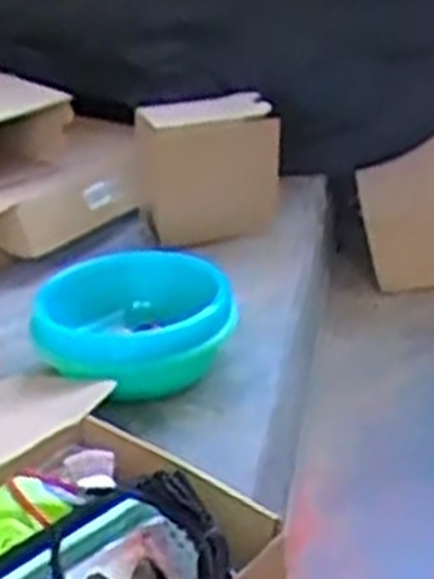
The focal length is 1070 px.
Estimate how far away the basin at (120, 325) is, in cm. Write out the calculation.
Edge pixels: (28, 325), (236, 325)
Physical size: about 24.9 cm
Apparent size = 236 - 28 = 208 px
Depth = focal length * physical size / apparent size = 1070 * 24.9 / 208 = 128.1 cm
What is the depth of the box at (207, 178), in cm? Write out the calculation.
Edge pixels: (204, 99), (204, 244)
Physical size: about 23.9 cm
Apparent size = 244 - 99 = 145 px
Depth = focal length * physical size / apparent size = 1070 * 23.9 / 145 = 176.4 cm
